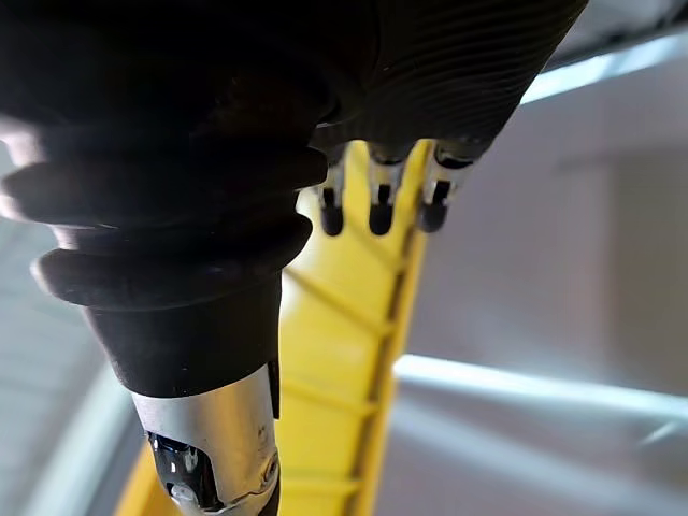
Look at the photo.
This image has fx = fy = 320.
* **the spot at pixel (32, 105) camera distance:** 0.035 meters.
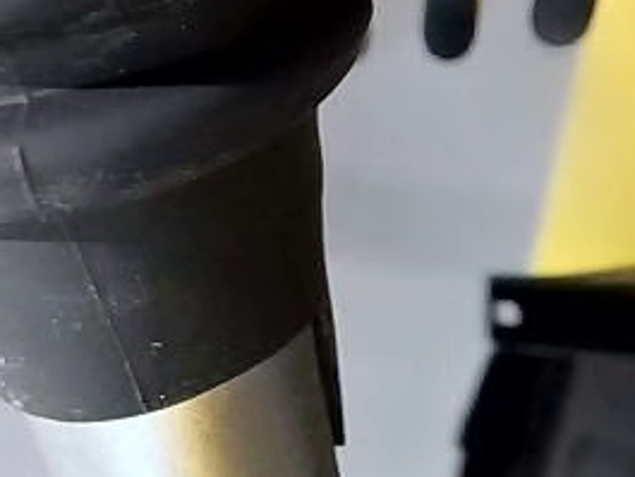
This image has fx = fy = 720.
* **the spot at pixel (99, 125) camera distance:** 0.062 meters.
